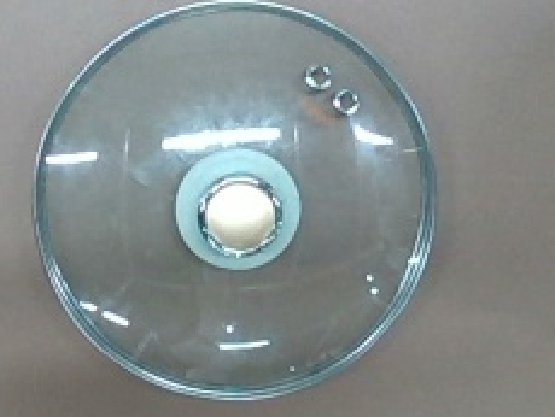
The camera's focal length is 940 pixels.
object width the lid @ (235,189): 24 cm
viewer distance to the lid @ (235,189): 50 cm
